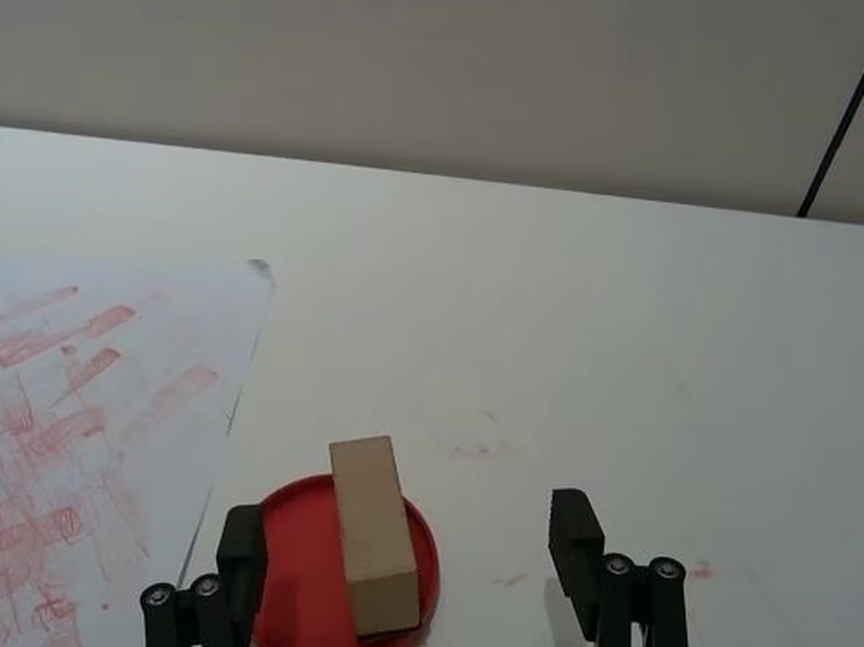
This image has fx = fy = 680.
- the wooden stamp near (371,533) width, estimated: 1.8 cm
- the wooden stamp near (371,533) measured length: 5.4 cm
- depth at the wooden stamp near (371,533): 17.9 cm
